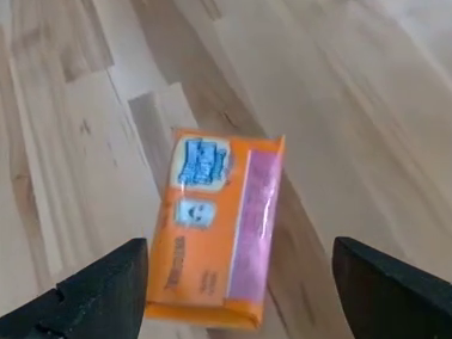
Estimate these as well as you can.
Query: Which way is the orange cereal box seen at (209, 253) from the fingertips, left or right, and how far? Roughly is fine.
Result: About 1cm to the left, I think.
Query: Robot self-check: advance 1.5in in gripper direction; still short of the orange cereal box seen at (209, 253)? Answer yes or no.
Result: No.
